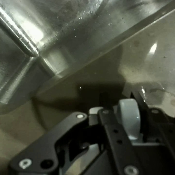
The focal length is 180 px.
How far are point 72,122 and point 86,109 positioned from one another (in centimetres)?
8.6

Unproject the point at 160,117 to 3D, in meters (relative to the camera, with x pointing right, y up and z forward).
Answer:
(0.050, -0.020, 0.122)

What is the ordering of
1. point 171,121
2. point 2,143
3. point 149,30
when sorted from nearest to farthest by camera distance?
point 171,121
point 149,30
point 2,143

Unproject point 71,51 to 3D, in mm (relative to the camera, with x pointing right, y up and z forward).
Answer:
(-30, 68, 336)

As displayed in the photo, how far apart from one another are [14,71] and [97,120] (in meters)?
0.206

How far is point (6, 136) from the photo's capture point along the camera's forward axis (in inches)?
8.76

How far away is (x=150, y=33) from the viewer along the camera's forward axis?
15.5 cm

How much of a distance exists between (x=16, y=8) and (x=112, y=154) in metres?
0.325

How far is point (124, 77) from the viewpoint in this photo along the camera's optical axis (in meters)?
0.177

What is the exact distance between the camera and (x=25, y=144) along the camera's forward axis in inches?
9.05

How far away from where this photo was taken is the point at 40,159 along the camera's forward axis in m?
0.083

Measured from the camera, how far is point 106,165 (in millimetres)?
81

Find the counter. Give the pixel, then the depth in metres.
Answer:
(165, 70), 0.172 metres

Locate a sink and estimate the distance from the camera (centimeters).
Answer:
(34,30), 33.5 centimeters

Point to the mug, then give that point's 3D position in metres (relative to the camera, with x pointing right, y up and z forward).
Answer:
(130,119), at (0.032, -0.024, 0.134)

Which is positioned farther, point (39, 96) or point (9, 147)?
point (9, 147)

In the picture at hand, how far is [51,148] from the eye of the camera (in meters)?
0.090

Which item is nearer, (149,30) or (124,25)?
(149,30)

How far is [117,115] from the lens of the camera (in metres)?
0.145

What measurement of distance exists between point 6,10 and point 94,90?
24.4 cm
